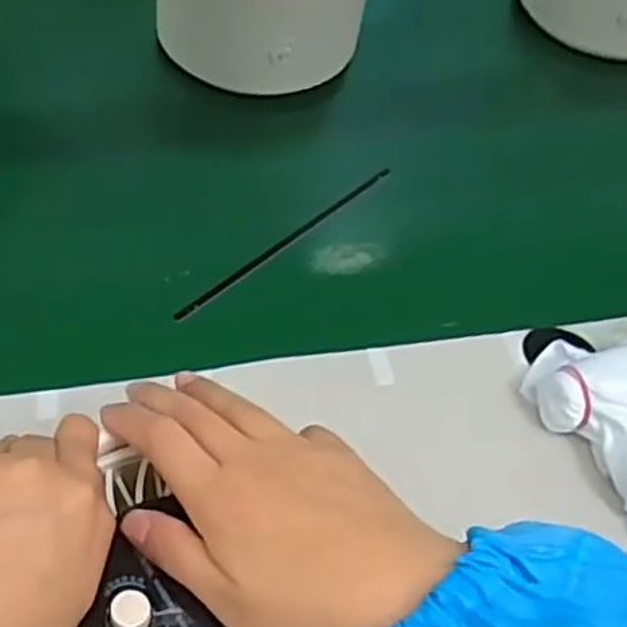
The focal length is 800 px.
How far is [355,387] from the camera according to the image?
1.388 feet

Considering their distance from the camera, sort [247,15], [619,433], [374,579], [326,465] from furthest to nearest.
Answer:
[247,15], [619,433], [326,465], [374,579]

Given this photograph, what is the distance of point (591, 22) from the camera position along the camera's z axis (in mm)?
629

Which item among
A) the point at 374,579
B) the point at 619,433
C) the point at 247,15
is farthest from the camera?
the point at 247,15

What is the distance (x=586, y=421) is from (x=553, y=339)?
0.203 feet

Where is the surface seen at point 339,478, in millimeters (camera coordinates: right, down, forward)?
(9, 56, 265)

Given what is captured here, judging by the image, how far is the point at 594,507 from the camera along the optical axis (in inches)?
15.69

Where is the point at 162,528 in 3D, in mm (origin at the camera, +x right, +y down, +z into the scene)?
(-52, 74, 265)

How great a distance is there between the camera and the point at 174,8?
21.57 inches

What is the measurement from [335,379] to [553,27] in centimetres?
36.7

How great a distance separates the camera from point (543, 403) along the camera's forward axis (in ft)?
1.380

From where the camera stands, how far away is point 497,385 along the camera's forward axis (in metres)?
0.433

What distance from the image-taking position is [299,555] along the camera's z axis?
9.55 inches

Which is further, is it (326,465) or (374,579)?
(326,465)

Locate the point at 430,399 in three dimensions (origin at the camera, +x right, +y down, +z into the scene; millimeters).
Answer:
(60, 47, 427)

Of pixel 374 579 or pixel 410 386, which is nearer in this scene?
pixel 374 579

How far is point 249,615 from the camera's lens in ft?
0.789

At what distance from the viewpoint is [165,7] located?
555mm

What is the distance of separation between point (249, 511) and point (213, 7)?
382mm

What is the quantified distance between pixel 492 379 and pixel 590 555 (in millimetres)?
189

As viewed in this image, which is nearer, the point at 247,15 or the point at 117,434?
the point at 117,434

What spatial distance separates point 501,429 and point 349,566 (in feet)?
0.668

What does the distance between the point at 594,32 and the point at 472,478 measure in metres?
0.374
